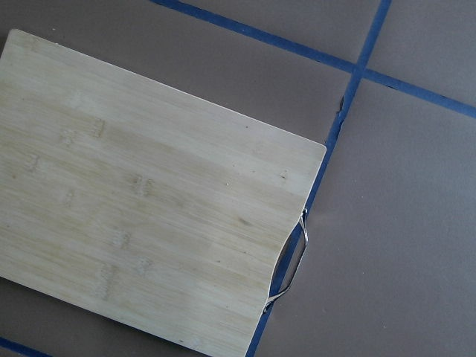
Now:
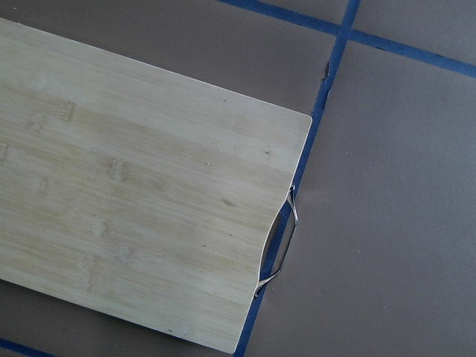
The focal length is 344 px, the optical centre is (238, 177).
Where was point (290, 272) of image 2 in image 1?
[298, 290]
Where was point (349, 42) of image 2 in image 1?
[363, 79]
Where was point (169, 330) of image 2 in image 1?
[181, 341]
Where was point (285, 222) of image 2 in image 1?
[296, 243]
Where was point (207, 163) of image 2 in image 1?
[226, 184]
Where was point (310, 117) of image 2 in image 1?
[324, 147]
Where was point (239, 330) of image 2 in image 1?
[247, 343]
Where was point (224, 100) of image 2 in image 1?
[246, 126]
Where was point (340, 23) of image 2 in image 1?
[355, 62]
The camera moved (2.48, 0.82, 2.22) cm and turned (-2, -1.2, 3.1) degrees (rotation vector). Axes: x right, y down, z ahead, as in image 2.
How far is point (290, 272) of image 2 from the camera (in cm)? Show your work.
Match in image 1: (298, 290)
Lens distortion: small
Without the rotation = (298, 290) rotated by (2, 1.2, -3.1) degrees = (310, 274)
Shift in x = 310 - 290 = 20 px
Pixels from centre = 310 - 238 = 72 px
Depth = (focal length * move right - pixels from centre * move ahead) / shift = (344 * 2.48 - 72 * 2.22) / 20 = (853.12 - 159.84) / 20 = 693.28 / 20 = 34.7 cm
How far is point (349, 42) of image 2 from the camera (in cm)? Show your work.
Match in image 1: (363, 79)
Lens distortion: small
Without the rotation = (363, 79) rotated by (2, 1.2, -3.1) degrees = (367, 58)
Shift in x = 367 - 349 = 18 px
Pixels from centre = 367 - 238 = 129 px
Depth = (focal length * move right - pixels from centre * move ahead) / shift = (344 * 2.48 - 129 * 2.22) / 18 = (853.12 - 286.38) / 18 = 566.74 / 18 = 31.5 cm
